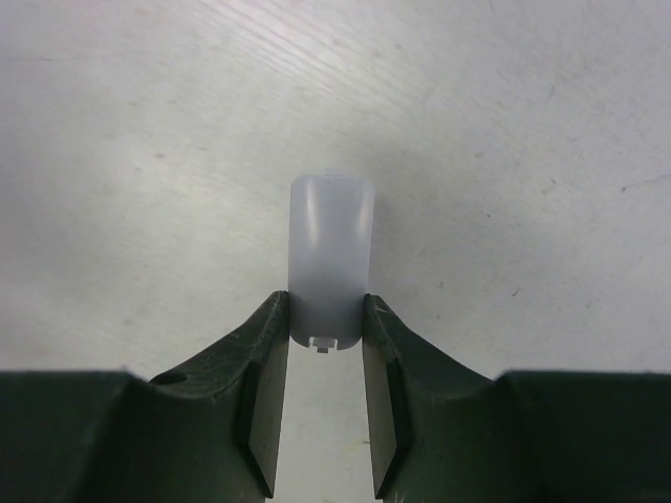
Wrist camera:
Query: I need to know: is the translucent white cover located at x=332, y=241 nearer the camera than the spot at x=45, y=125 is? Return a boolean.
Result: True
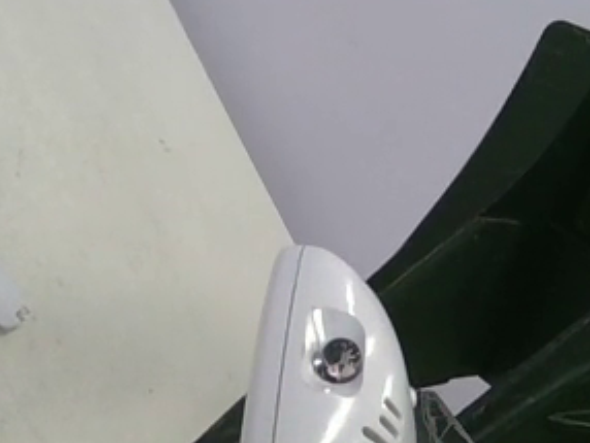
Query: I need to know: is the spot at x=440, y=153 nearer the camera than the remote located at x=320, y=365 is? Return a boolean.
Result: False
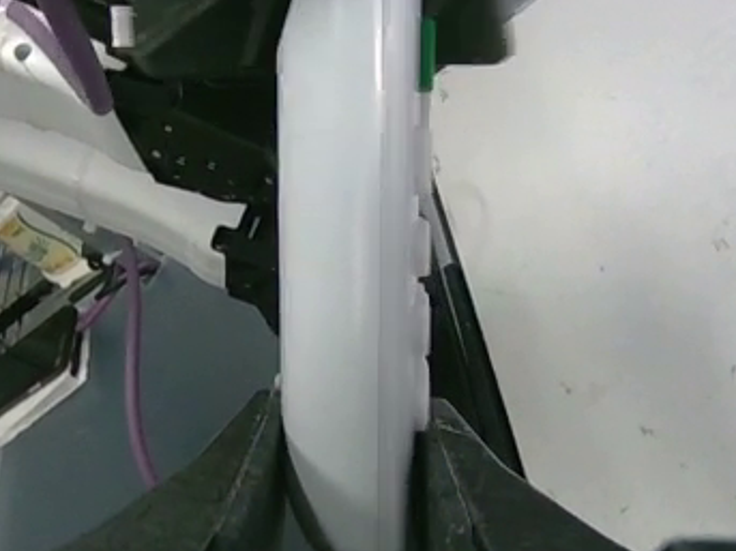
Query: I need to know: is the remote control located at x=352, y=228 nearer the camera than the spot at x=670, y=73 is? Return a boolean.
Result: True
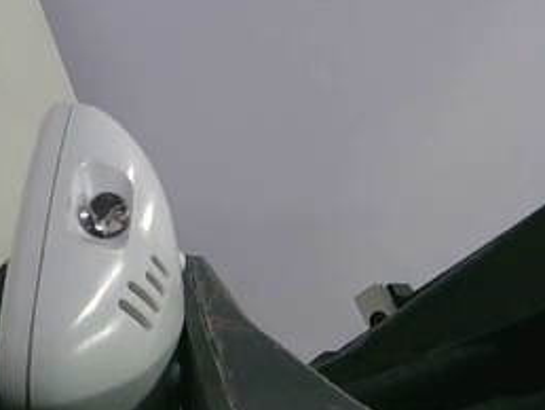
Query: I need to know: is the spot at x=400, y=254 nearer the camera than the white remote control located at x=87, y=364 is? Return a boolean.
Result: False
